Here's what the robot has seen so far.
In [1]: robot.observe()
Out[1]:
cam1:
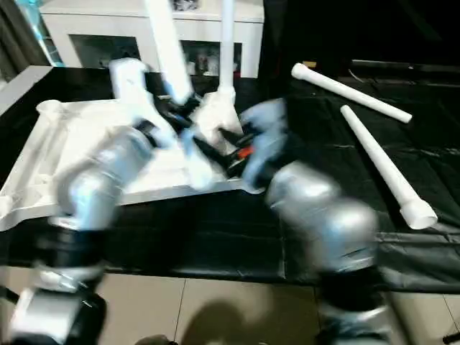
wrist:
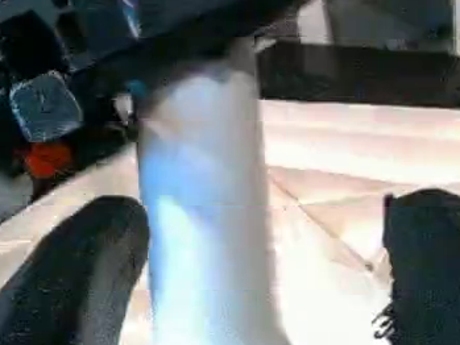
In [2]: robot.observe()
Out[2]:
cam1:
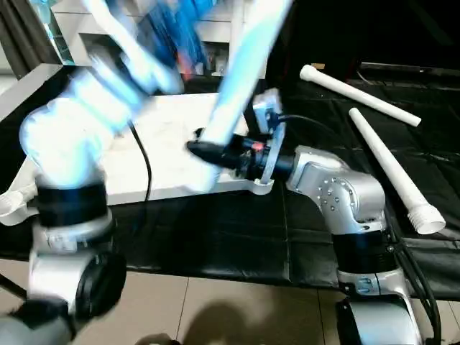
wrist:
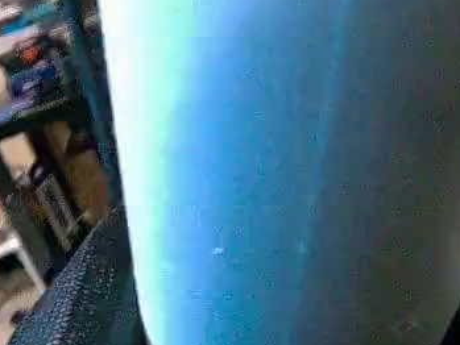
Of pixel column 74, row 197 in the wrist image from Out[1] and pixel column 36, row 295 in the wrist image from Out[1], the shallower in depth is pixel column 36, row 295 in the wrist image from Out[1].
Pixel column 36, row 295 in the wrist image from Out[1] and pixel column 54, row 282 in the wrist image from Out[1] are 0.003 m apart.
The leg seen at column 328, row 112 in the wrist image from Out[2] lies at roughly 0.045 m from the camera.
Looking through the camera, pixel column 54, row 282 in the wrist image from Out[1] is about 0.072 m away.
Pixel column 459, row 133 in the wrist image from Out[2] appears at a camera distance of 0.047 m.
